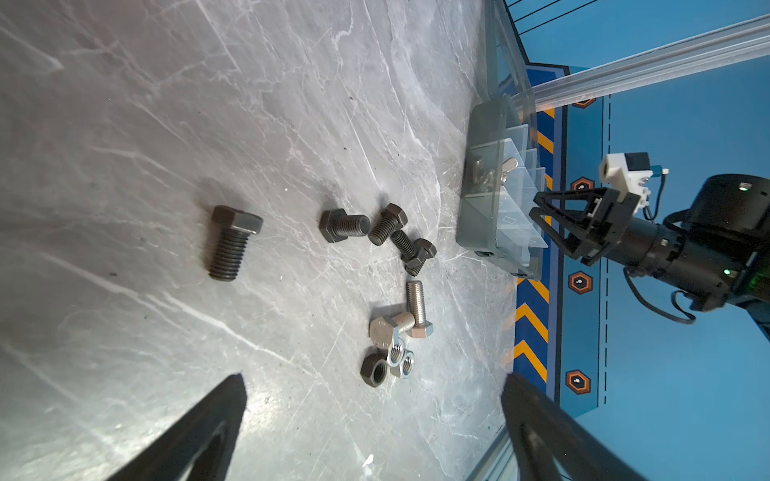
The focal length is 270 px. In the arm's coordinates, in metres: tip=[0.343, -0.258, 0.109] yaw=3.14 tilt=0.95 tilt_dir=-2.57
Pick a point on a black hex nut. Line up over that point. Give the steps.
Black hex nut: pixel (375, 371)
Where the gripper would land: (247, 331)
Gap right in the image ≈ 0.102 m
Gap up in the image ≈ -0.056 m
Image right, in the arm's axes = (cos(yaw), sin(yaw)) = (cos(3.14), sin(3.14)) = (-1.000, 0.002)
Image up, in the arm's axes = (-sin(yaw), cos(yaw)) = (-0.002, -1.000)
Move = gap right × image right + gap up × image up = 0.102 × (-1.000, 0.002) + (-0.056) × (-0.002, -1.000) = (-0.102, 0.056) m
New position = tip + move = (0.343, -0.258) + (-0.102, 0.056) = (0.241, -0.202) m
Distance to move = √((-0.102)² + 0.056²) = 0.116 m
Already lined up (within 0.02 m)? 0.116 ≥ 0.02, so no
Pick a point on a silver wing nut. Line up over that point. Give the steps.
Silver wing nut: pixel (506, 166)
Where the gripper would land: (247, 331)
Gap right in the image ≈ 0.308 m
Gap up in the image ≈ 0.132 m
Image right, in the arm's axes = (cos(yaw), sin(yaw)) = (cos(3.14), sin(3.14)) = (-1.000, 0.002)
Image up, in the arm's axes = (-sin(yaw), cos(yaw)) = (-0.002, -1.000)
Move = gap right × image right + gap up × image up = 0.308 × (-1.000, 0.002) + 0.132 × (-0.002, -1.000) = (-0.308, -0.131) m
New position = tip + move = (0.343, -0.258) + (-0.308, -0.131) = (0.035, -0.389) m
Distance to move = √((-0.308)² + (-0.131)²) = 0.335 m
Already lined up (within 0.02 m)? 0.335 ≥ 0.02, so no
